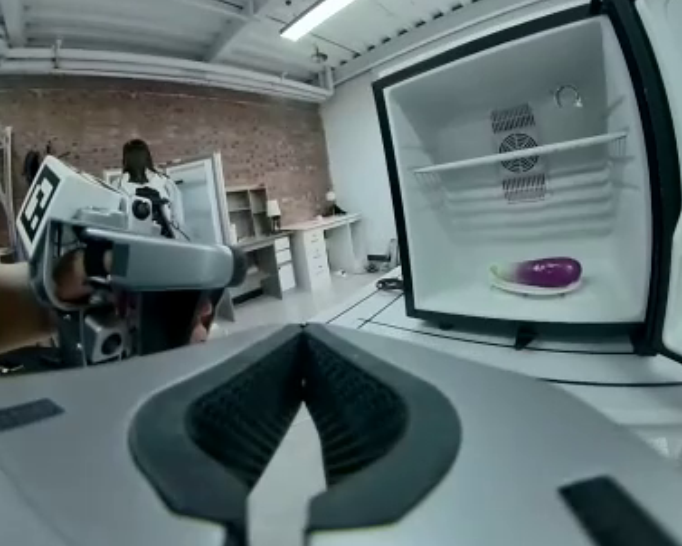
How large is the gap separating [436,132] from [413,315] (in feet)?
1.38

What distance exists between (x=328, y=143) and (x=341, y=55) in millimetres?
1411

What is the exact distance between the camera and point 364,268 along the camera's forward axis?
3.93m

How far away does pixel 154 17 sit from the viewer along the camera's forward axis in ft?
4.62

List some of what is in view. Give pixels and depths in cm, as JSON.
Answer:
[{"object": "eggplant", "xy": [550, 273], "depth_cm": 46.2}]

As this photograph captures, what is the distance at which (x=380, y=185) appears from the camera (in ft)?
12.36

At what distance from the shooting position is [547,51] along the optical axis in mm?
290

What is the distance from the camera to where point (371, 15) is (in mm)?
2183

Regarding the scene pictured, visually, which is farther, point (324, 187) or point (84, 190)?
point (324, 187)

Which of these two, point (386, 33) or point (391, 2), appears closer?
point (391, 2)

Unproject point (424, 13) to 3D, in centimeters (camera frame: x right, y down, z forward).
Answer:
(110.2, -291.4, 221.8)

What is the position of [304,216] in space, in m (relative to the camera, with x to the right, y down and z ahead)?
(-0.522, -0.814, 3.874)

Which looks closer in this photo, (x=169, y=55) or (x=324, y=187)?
(x=169, y=55)

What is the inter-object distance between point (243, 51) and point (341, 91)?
171.6cm

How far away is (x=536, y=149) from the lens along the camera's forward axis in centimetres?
36.5

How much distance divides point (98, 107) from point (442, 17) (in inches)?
158.75

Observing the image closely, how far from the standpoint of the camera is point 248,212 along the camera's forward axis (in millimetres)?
3112

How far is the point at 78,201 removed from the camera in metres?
0.14
